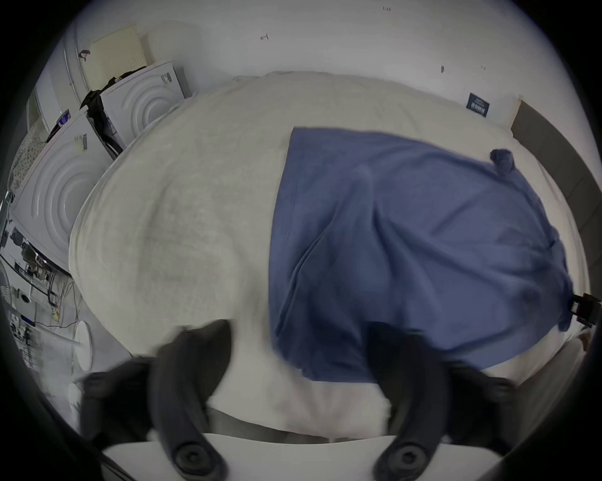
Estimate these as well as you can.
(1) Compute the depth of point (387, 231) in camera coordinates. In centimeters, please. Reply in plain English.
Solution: About 15.5 cm.
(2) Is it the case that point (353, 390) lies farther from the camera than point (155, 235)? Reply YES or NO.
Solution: NO.
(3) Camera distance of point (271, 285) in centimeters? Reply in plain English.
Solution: Somewhere near 13.9 cm.
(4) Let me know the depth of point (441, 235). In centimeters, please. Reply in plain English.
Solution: Approximately 14.8 cm.
